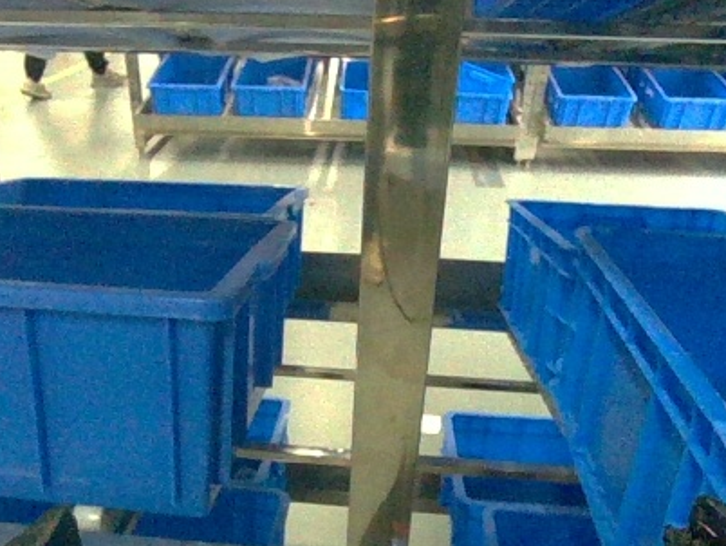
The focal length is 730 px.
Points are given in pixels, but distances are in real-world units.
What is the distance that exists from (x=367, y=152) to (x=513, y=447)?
1.02m

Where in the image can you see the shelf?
(412,259)

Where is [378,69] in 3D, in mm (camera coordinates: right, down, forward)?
(6, -85, 320)

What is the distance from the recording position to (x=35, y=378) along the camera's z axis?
48.6cm

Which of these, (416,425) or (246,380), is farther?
(246,380)

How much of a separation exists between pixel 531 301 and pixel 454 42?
2.034 ft

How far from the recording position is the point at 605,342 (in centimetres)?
56.6

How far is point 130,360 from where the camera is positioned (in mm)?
481

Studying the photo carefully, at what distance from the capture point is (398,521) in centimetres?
42.7

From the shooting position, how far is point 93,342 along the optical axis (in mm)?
479

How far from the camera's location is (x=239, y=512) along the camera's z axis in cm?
99.1

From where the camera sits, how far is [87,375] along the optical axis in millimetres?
487

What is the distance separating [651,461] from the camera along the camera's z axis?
1.422ft

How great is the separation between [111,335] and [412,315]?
0.22 meters

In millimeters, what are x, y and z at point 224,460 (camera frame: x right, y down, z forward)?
(-103, 140, 531)

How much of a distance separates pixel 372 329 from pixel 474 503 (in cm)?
68.9
